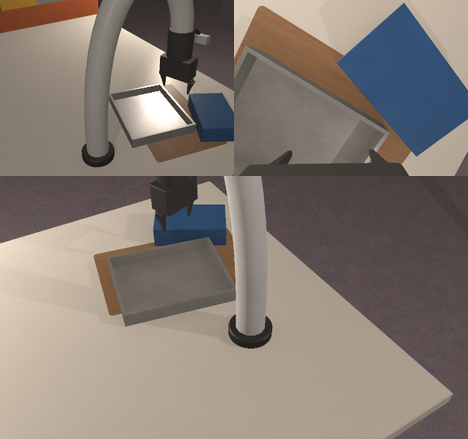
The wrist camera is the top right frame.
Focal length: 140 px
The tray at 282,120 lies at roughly 233 mm from the camera.
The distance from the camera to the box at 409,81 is 192 mm.
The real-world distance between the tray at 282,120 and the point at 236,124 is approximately 82 mm.
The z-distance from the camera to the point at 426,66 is 191 mm.
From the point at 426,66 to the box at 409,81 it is 28 mm.
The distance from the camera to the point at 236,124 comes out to 227 mm.
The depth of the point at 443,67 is 193 mm.
